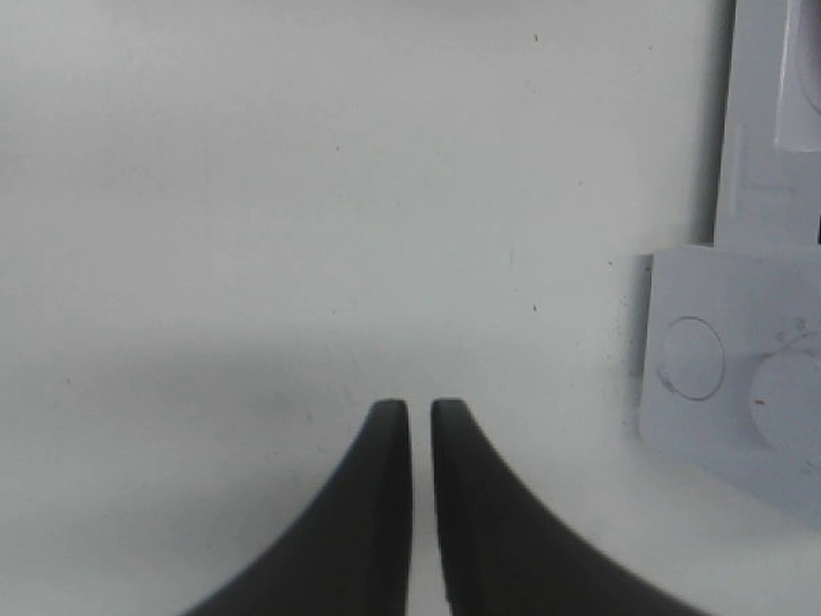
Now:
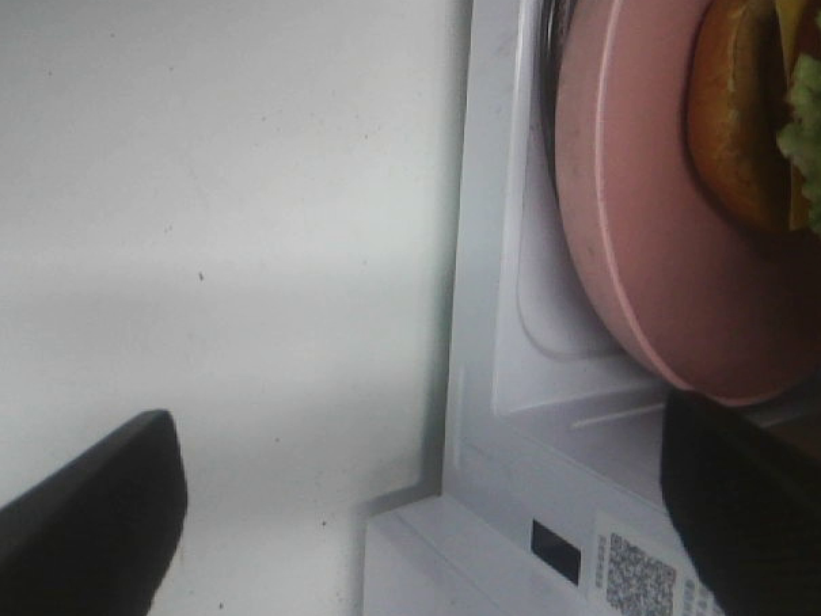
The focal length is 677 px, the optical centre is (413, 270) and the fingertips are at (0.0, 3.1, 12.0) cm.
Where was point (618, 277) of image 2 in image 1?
out of view
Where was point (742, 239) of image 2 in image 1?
out of view
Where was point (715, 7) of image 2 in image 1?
out of view
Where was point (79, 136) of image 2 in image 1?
out of view
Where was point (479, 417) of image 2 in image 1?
[760, 158]
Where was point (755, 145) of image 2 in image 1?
out of view
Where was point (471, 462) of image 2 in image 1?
[749, 201]
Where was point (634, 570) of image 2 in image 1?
out of view
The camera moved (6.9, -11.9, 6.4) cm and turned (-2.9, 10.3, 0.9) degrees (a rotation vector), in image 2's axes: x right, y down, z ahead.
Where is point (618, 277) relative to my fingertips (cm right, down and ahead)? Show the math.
In image 1: out of view, so can't triangulate
Depth by eye ≈ 20.6 cm
Right of the camera = (x - centre x) × depth / focal length = (618 - 413) × 20.6 / 677 = 6.2 cm
Down from the camera = (y - centre y) × depth / focal length = (277 - 270) × 20.6 / 677 = 0.2 cm
From the fingertips = (right, down, depth) - fingertips = (6.2, 0.2, 20.6) - (0.0, 3.1, 12.0) = (6.2, -2.9, 8.6) cm
Would the fingertips close on that exact spot? no
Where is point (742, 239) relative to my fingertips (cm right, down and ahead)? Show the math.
In image 1: out of view, so can't triangulate
Depth by eye ≈ 29.0 cm
Right of the camera = (x - centre x) × depth / focal length = (742 - 413) × 29.0 / 677 = 14.1 cm
Down from the camera = (y - centre y) × depth / focal length = (239 - 270) × 29.0 / 677 = -1.3 cm
From the fingertips = (right, down, depth) - fingertips = (14.1, -1.3, 29.0) - (0.0, 3.1, 12.0) = (14.1, -4.4, 17.0) cm
Would the fingertips close on that exact spot? no
